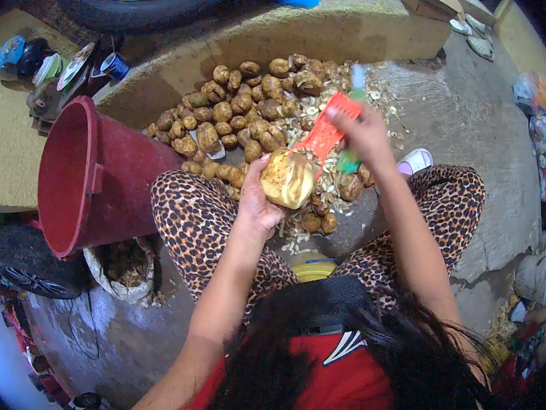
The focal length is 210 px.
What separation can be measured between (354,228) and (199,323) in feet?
2.01

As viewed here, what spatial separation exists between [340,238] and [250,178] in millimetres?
536

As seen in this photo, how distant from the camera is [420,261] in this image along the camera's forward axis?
22.5 centimetres

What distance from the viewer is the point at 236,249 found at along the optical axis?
0.31 metres

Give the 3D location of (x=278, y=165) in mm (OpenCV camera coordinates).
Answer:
(8, -57, 303)

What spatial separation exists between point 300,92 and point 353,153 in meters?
0.51

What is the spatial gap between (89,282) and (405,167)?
1.84 metres

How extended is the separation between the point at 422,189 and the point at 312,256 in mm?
481

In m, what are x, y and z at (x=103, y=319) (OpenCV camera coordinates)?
(-1.071, 0.745, 0.862)

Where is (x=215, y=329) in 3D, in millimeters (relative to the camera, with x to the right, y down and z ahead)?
(-88, 196, 282)

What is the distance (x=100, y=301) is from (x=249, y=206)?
1316 millimetres

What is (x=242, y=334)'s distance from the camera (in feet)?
0.80

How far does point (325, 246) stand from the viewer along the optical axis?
747mm

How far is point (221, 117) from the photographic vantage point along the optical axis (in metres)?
0.70

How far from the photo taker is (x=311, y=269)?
46.6 centimetres

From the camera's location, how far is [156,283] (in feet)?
2.65

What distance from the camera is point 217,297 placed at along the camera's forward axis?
11.54 inches

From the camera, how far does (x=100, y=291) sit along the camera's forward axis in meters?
0.90
